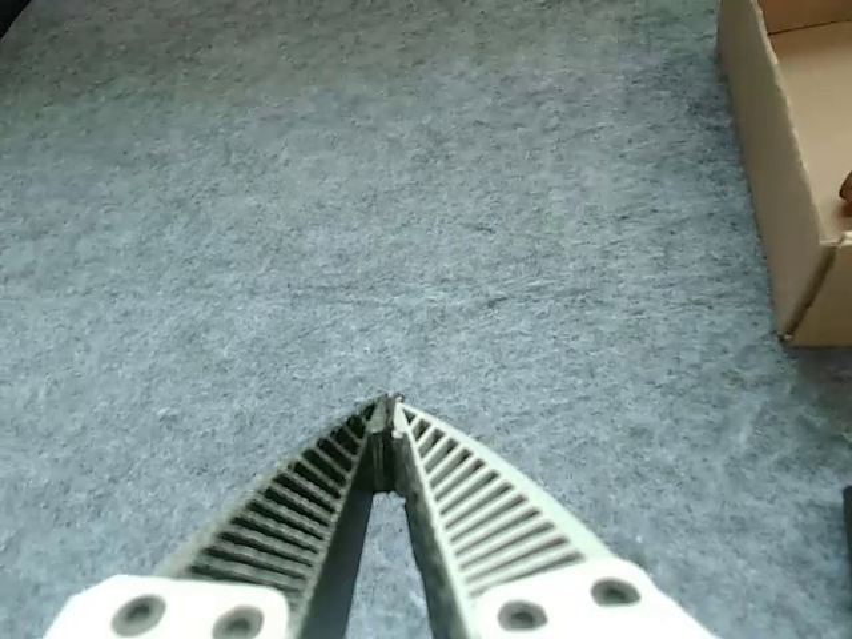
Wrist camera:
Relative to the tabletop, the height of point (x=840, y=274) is 0.04 m.
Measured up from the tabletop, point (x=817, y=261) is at 0.04 m.
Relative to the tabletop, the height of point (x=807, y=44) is 0.00 m.
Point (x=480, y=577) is 0.10 m above the tabletop.
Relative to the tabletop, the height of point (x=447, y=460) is 0.09 m.
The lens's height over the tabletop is 0.19 m.
